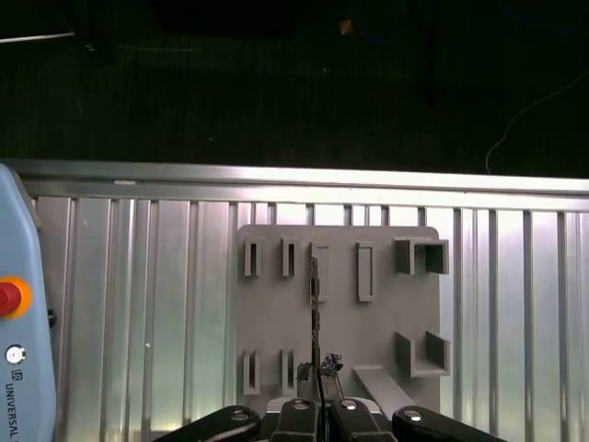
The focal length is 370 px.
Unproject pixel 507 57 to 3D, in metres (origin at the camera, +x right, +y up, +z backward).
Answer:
(0.745, 0.585, -1.253)

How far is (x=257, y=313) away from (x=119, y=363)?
5.73 inches

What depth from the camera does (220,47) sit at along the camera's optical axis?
1164mm

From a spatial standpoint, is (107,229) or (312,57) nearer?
(107,229)

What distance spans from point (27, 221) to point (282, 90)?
3.215 ft

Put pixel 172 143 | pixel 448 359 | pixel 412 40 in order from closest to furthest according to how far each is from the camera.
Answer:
pixel 448 359, pixel 172 143, pixel 412 40

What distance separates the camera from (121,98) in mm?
1132

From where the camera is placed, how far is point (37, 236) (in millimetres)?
324

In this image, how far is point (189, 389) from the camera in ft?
1.188

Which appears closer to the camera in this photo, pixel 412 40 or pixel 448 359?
pixel 448 359

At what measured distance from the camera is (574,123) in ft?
4.121

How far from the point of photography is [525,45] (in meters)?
1.261

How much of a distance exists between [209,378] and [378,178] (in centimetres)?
26.8

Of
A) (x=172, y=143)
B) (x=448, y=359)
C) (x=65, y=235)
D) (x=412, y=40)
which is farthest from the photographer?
(x=412, y=40)

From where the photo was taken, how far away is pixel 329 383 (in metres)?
0.141

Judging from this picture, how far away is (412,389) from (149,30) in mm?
1249

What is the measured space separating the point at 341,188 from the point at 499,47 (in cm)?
124.0

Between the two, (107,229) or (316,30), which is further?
(316,30)

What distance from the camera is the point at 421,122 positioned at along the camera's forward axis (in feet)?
3.963

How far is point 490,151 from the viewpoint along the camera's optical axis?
122.5 centimetres

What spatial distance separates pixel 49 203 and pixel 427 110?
115.6cm

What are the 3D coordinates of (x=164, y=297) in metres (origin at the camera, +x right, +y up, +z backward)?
(-0.129, -0.072, -0.364)

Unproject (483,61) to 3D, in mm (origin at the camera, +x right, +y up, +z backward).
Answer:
(656, 568, -1243)
